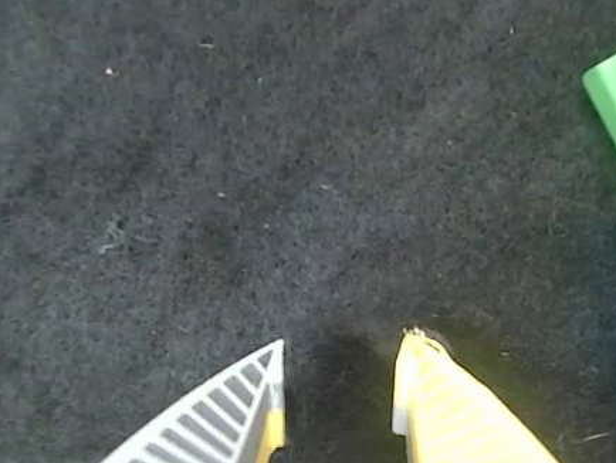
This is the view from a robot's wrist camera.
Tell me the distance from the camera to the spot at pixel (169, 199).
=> approximately 0.132 m
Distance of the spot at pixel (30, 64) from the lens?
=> approximately 0.132 m
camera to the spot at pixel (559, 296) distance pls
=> approximately 0.127 m
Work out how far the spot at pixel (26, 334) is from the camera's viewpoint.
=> approximately 0.136 m
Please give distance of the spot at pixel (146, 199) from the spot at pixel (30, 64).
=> approximately 0.035 m
